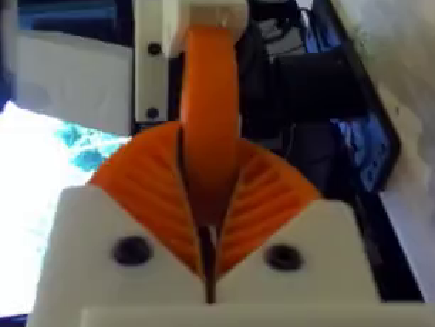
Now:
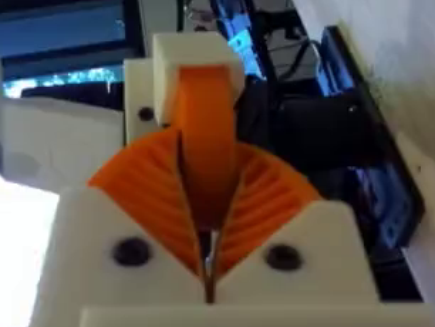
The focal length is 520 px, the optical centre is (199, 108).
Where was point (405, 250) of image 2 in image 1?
[383, 194]
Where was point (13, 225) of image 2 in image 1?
out of view
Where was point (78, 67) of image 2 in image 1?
hidden
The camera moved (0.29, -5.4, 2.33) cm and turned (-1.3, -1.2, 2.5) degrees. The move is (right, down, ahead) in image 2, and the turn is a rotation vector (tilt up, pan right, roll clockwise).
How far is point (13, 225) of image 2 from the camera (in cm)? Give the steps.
In image 1: out of view, so can't triangulate
Estimated depth ≈ 252.1 cm
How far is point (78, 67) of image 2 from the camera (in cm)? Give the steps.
In image 1: hidden, so can't triangulate
Estimated depth ≈ 326.2 cm
